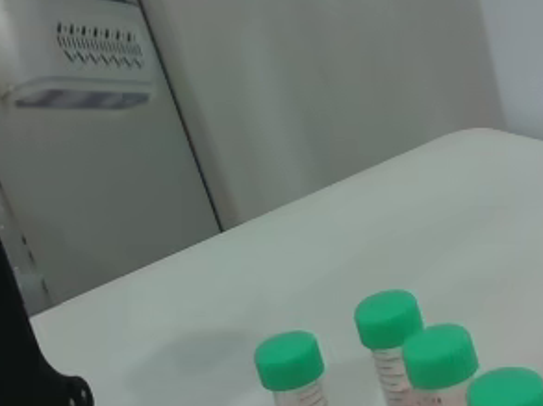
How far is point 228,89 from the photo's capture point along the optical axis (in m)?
1.883

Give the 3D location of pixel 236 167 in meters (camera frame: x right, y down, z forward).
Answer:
(-0.064, -0.064, 2.029)

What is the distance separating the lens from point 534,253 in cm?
65.9

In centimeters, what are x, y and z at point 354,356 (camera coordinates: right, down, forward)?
(4.5, 8.3, 60.3)

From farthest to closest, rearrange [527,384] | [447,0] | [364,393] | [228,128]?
[228,128] → [447,0] → [364,393] → [527,384]

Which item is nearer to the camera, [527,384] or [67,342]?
[527,384]

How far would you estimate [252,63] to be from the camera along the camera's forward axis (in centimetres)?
174.9

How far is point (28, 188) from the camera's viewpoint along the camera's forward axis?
2102 mm

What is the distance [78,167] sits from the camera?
2126 mm

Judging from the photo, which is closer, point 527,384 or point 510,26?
point 527,384

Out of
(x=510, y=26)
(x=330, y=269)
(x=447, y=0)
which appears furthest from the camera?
(x=447, y=0)

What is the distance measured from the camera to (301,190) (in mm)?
1800

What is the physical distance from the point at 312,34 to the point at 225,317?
885 mm

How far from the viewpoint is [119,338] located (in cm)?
71.2

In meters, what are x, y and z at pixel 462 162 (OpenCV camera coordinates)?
(0.141, -0.030, 0.835)

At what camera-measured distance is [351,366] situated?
1.953 feet

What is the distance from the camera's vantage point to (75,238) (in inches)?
85.37

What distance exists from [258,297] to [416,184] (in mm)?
172

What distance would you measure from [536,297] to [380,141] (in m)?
0.891

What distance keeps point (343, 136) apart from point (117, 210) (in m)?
0.736

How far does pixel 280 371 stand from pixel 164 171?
1.877 metres

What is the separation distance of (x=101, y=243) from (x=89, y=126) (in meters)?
0.237

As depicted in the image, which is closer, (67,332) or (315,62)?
(67,332)
